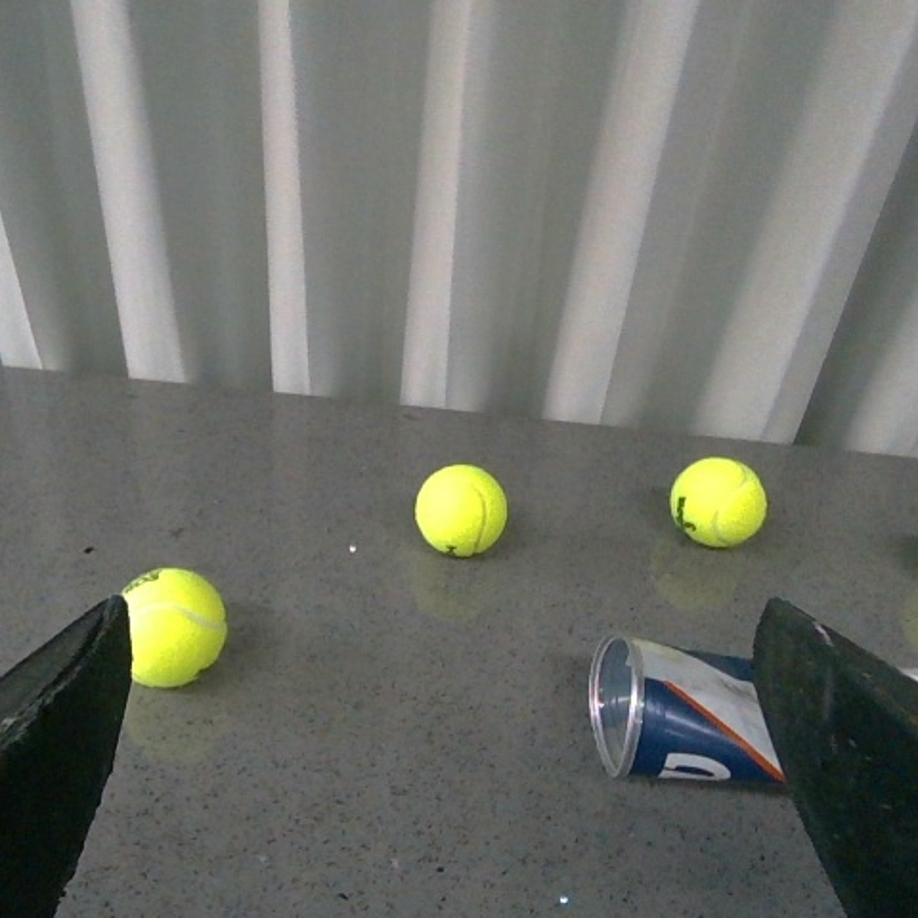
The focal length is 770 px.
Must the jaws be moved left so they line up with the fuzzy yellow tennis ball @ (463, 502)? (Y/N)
N
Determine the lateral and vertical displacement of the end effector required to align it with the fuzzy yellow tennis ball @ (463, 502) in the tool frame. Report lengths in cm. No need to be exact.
6 cm to the right and 22 cm down
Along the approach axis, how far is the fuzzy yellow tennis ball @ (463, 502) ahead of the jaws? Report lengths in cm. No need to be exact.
about 38 cm
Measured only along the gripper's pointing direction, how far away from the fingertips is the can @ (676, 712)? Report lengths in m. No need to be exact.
about 0.19 m
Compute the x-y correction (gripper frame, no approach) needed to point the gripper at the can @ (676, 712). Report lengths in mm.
145 mm to the right and 222 mm down
